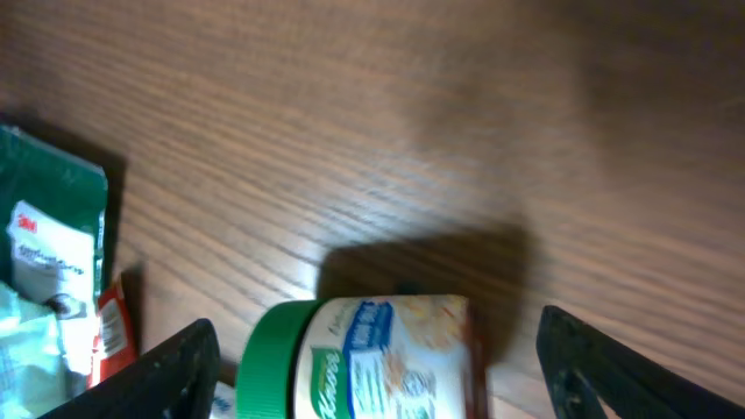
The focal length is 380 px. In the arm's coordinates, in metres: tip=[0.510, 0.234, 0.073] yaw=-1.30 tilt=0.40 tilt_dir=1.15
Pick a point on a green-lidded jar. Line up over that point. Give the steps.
Green-lidded jar: at (363, 359)
Where the gripper would land: (424, 256)
Gap right in the picture: about -0.010 m
Gap up in the picture: about -0.021 m
Picture right, in the arm's axes = (cos(yaw), sin(yaw)) = (cos(-1.30), sin(-1.30)) = (0.267, -0.964)
Picture up, in the arm's axes = (-sin(yaw), cos(yaw)) = (0.964, 0.267)
Move = gap right * picture right + gap up * picture up = -0.010 * (0.267, -0.964) + (-0.021) * (0.964, 0.267) = (-0.023, 0.004) m
New position = tip + move = (0.510, 0.234) + (-0.023, 0.004) = (0.487, 0.238) m
Distance to move = sqrt((-0.023)^2 + 0.004^2) = 0.023 m
Lined up already (within 0.02 m)? 0.023 >= 0.02, so no
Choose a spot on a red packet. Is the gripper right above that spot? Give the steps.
Red packet: at (114, 353)
Where the gripper would land: (424, 256)
Gap right in the picture: about -0.178 m
Gap up in the picture: about -0.073 m
Picture right, in the arm's axes = (cos(yaw), sin(yaw)) = (cos(-1.30), sin(-1.30)) = (0.267, -0.964)
Picture up, in the arm's axes = (-sin(yaw), cos(yaw)) = (0.964, 0.267)
Move = gap right * picture right + gap up * picture up = -0.178 * (0.267, -0.964) + (-0.073) * (0.964, 0.267) = (-0.118, 0.152) m
New position = tip + move = (0.510, 0.234) + (-0.118, 0.152) = (0.392, 0.386) m
Distance to move = sqrt((-0.118)^2 + 0.152^2) = 0.192 m
Lined up (within 0.02 m)? 0.192 >= 0.02, so no
